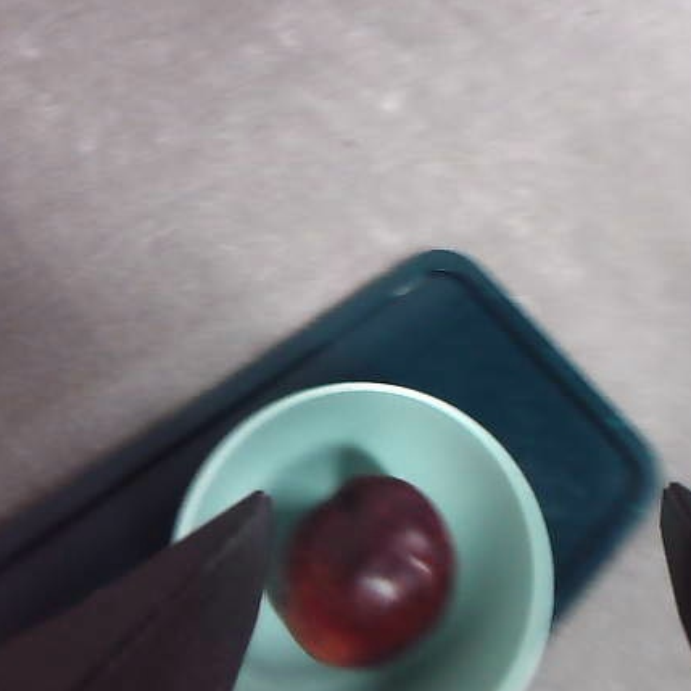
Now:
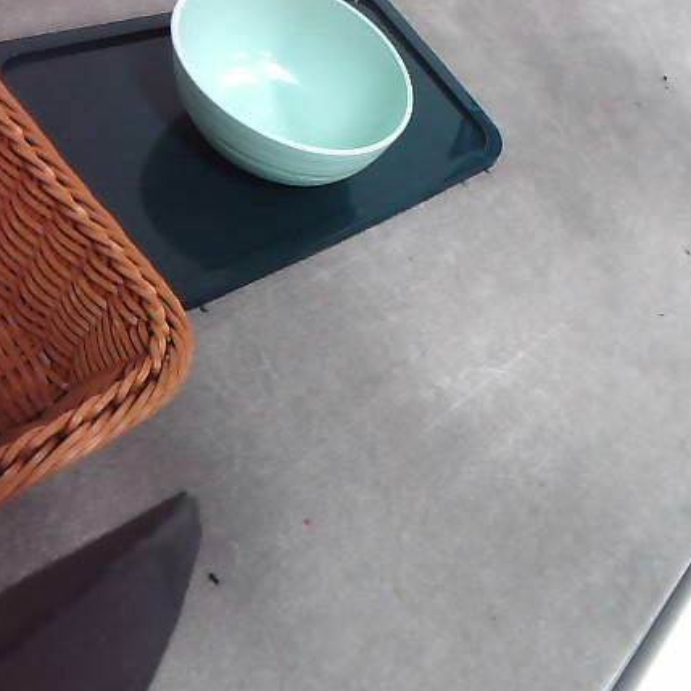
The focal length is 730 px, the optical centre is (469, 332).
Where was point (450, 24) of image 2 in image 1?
[567, 267]
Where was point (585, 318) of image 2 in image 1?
out of view
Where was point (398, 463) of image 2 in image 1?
out of view
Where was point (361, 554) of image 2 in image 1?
out of view
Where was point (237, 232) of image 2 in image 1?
out of view
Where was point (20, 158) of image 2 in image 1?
out of view
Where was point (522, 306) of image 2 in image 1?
out of view
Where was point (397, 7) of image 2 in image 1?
[495, 261]
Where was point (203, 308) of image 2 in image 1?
out of view
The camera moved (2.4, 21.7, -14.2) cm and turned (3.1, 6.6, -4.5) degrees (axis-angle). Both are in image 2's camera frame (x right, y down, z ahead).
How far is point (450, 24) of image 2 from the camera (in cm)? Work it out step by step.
Match in image 1: (567, 267)
Lens distortion: small
Without the rotation = (567, 267) rotated by (-3.1, -6.6, 4.5) degrees = (485, 312)
Shift in y = 312 − 24 = 288 px
Pixels from centre = 312 − 332 = -20 px
Depth = (focal length × move down − pixels from centre × move ahead) / shift = (730 × 21.7 − (-20) × (-14.2)) / 288 = (15841 − 284) / 288 = 15557 / 288 = 54.0 cm
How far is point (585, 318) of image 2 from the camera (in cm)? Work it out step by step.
Match in image 1: out of view, so can't triangulate
Estimated depth ≈ 45.3 cm
